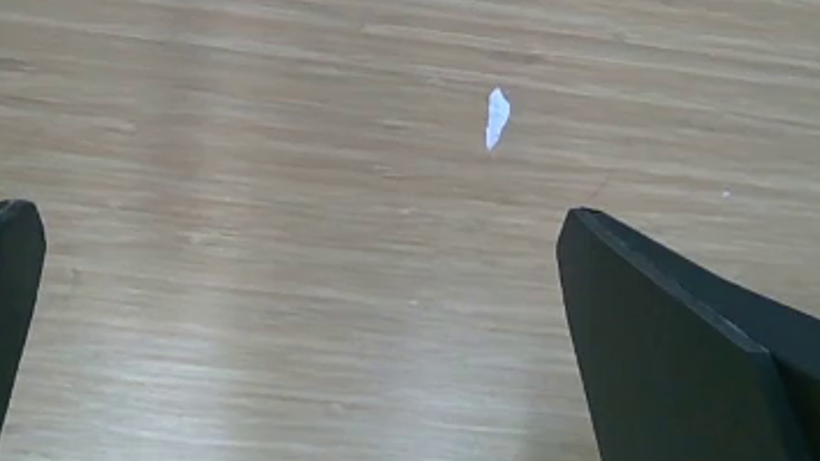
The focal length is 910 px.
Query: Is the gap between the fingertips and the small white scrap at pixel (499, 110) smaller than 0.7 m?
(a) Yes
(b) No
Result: a
